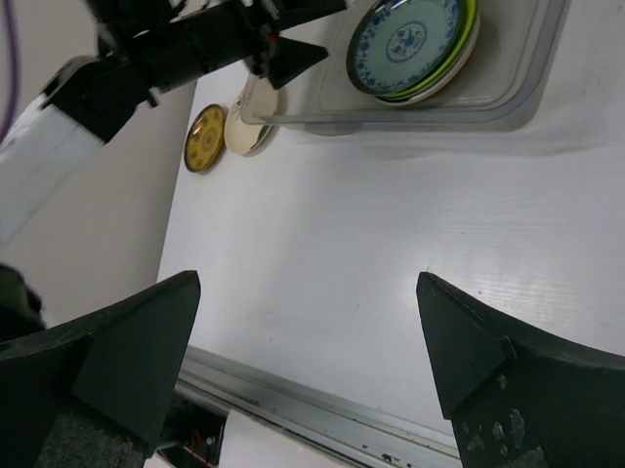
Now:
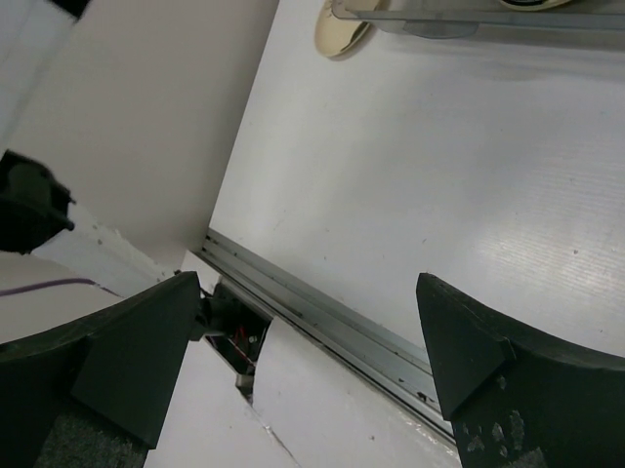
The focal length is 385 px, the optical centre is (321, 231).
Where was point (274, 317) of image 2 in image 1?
[230, 411]
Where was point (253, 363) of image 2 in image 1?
[214, 466]
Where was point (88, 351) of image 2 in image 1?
on the gripper
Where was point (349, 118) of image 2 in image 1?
[270, 206]
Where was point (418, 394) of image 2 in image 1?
[383, 456]
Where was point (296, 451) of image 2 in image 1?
out of view
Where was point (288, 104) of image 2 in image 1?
[211, 200]
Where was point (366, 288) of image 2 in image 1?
[314, 361]
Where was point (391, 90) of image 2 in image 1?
[303, 178]
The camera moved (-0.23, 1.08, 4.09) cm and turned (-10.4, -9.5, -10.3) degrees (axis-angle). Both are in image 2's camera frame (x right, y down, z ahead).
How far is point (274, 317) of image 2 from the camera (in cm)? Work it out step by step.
In image 1: (230, 411)
Lens distortion: small
Without the rotation = (230, 411) rotated by (10.4, 9.5, 10.3) degrees = (277, 316)
Parallax in x = 277 - 274 = 3 px, too small to triangulate
Estimated depth ≈ 58.5 cm
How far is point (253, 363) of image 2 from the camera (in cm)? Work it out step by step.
In image 1: (214, 466)
Lens distortion: small
Without the rotation = (214, 466) rotated by (10.4, 9.5, 10.3) degrees = (256, 358)
Parallax in y = 358 - 363 = -5 px, too small to triangulate
Estimated depth ≈ 60.6 cm
